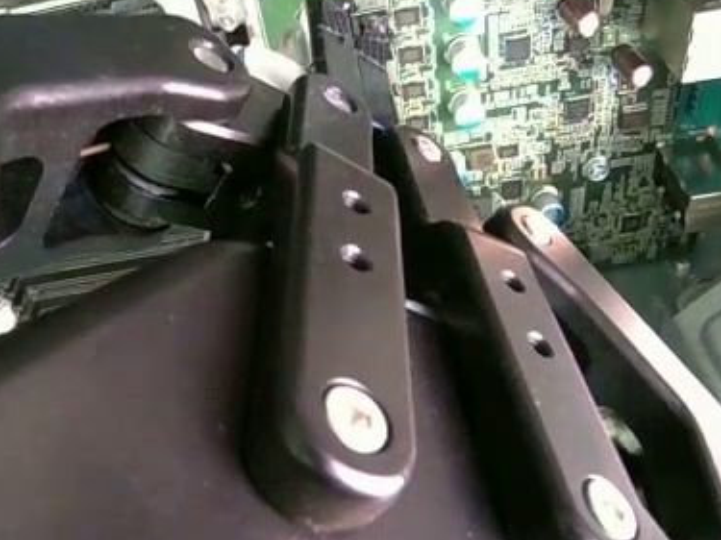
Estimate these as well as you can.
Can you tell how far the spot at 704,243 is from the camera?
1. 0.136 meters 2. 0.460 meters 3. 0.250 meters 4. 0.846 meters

3

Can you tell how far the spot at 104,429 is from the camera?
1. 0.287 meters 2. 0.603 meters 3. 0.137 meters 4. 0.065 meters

4

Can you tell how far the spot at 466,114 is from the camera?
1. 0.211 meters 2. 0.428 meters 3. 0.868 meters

1

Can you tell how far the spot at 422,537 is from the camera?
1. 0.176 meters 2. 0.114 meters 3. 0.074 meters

3

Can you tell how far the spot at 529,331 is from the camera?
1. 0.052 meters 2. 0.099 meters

2

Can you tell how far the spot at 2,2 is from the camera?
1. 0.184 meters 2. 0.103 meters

1

